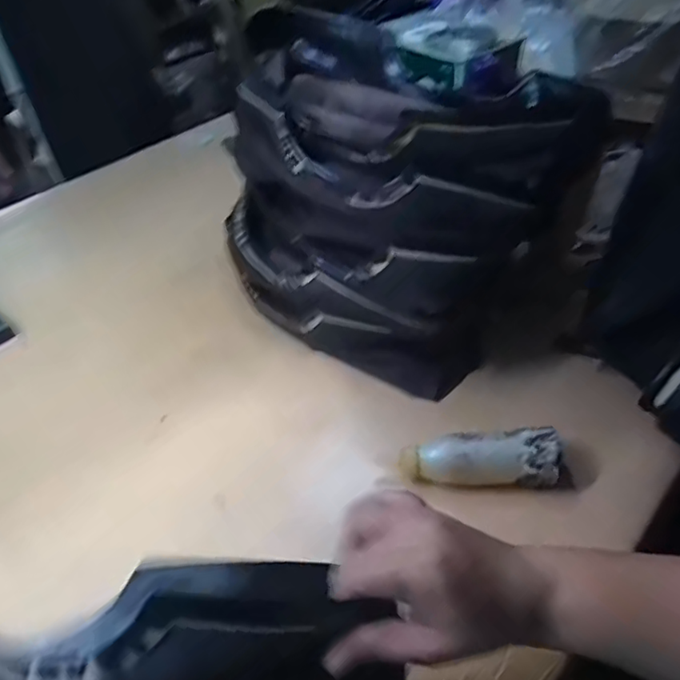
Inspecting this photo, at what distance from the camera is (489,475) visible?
473mm

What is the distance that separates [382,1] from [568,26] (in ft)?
1.870

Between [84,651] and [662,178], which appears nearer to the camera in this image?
[84,651]

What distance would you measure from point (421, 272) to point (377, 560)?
10.86 inches

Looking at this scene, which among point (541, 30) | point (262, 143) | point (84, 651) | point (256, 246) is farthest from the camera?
point (541, 30)

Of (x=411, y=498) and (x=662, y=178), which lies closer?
(x=411, y=498)

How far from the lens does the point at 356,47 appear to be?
1.878ft

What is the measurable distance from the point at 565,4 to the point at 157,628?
714 mm

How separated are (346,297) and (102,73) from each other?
1.028 m

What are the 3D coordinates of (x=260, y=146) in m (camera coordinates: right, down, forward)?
(-0.076, -0.185, 0.558)

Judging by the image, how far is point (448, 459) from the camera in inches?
18.67

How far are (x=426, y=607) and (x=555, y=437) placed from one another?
9.60 inches

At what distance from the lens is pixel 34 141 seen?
132.8 centimetres

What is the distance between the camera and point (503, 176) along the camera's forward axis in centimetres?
45.3

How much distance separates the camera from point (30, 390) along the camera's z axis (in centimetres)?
59.0

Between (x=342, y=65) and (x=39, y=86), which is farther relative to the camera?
(x=39, y=86)

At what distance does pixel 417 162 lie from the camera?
18.39 inches

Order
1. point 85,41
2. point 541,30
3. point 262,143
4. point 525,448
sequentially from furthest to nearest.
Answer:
point 85,41 → point 541,30 → point 262,143 → point 525,448

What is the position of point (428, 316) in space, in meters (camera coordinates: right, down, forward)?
(0.078, -0.021, 0.516)

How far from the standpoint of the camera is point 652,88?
2.033ft

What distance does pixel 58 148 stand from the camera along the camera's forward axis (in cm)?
133.2

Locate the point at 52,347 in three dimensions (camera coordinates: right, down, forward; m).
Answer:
(-0.318, 0.008, 0.647)

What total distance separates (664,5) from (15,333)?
0.793m
